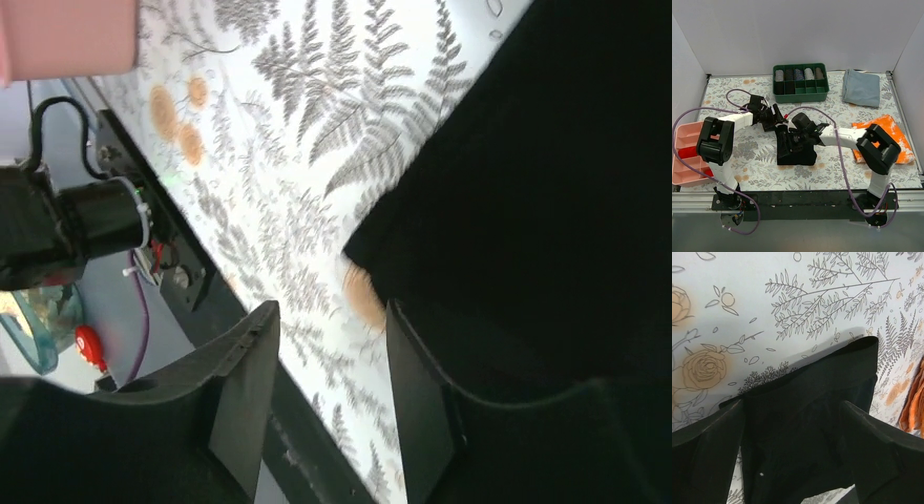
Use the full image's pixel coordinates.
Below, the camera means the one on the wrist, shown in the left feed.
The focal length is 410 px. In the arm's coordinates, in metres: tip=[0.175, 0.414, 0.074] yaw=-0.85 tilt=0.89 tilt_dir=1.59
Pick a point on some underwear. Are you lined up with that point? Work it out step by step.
Underwear: at (546, 189)
Where the gripper would land if it went straight down: (409, 272)
Offset right in the image ≈ 0.052 m
Offset up in the image ≈ 0.044 m
Image right, in the arm's axes = (cos(yaw), sin(yaw)) = (cos(-0.85), sin(-0.85)) = (0.660, -0.751)
Image up, in the arm's axes = (-sin(yaw), cos(yaw)) = (0.751, 0.660)
Move = offset right * image right + offset up * image up = 0.052 * (0.660, -0.751) + 0.044 * (0.751, 0.660) = (0.067, -0.010) m
New position = tip + move = (0.175, 0.414) + (0.067, -0.010) = (0.242, 0.404) m
Distance to move = sqrt(0.067^2 + (-0.010)^2) = 0.068 m
Lined up (within 0.02 m)? 0.068 >= 0.02, so no
